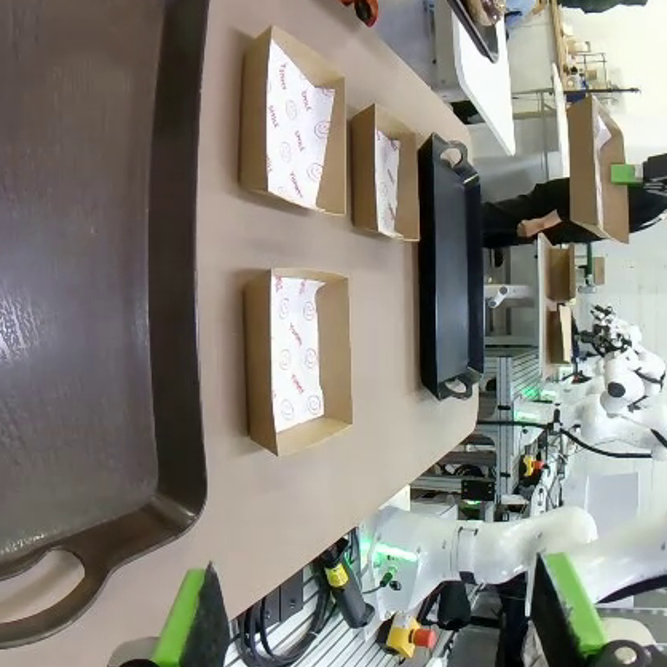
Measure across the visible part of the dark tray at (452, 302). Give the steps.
Real size: about 41.6 cm
Opposite edges: (450, 142), (452, 396)
Size in the image = sqrt((452 - 450)^2 + (396 - 142)^2) = 254 px
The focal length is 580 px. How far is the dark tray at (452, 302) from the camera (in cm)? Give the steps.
Distance = focal length * real size / size in the image = 580 * 41.6 / 254 = 95.0 cm
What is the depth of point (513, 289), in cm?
238.8
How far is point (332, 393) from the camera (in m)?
0.55
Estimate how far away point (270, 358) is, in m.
0.43
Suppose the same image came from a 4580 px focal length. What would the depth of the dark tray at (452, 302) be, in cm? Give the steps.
Distance = focal length * real size / size in the image = 4580 * 41.6 / 254 = 750.1 cm
